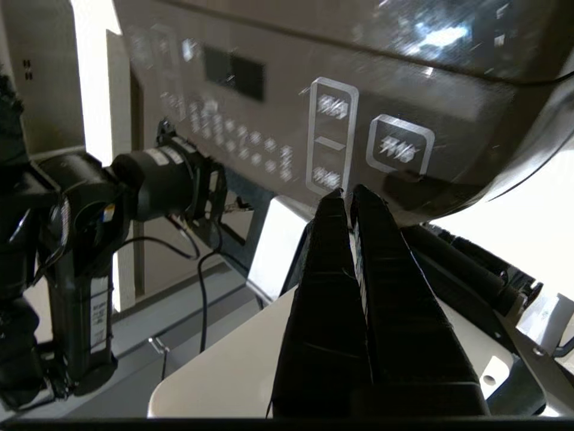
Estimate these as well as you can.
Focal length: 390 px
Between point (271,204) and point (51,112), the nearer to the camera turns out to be point (271,204).
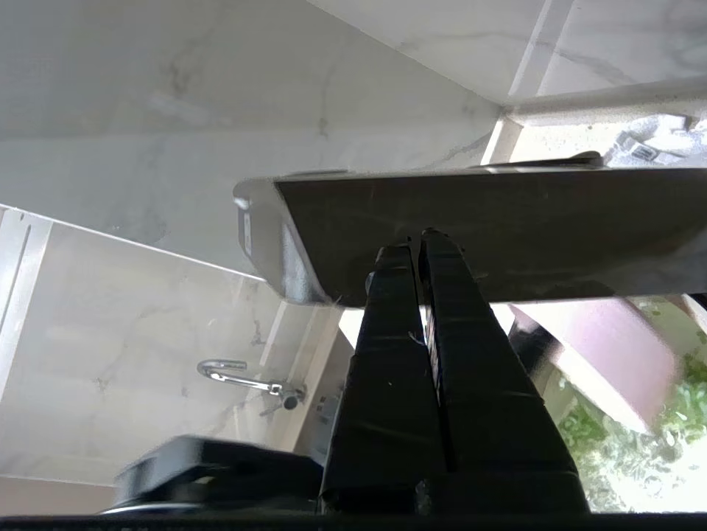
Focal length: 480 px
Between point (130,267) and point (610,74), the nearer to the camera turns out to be point (610,74).
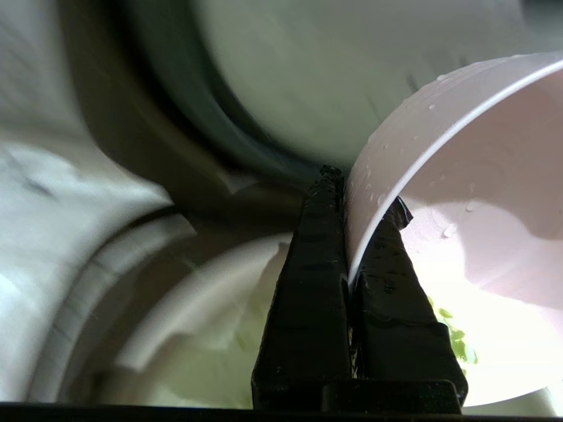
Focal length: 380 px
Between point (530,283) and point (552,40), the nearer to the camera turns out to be point (530,283).
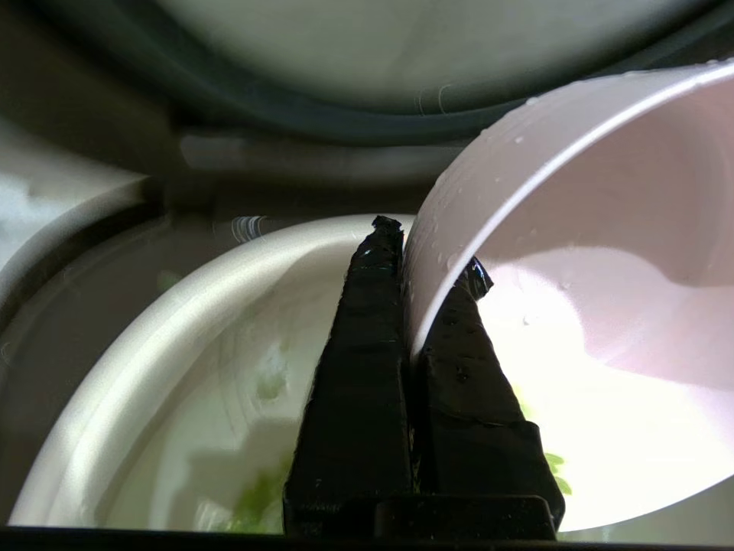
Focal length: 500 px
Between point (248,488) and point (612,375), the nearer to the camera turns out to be point (612,375).
